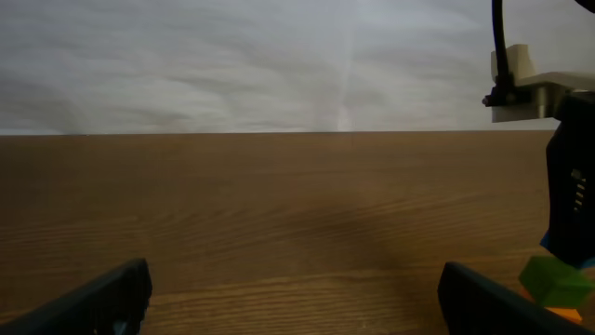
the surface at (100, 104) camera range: 539 millimetres.
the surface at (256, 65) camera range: 567 millimetres.
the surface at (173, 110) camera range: 574 millimetres.
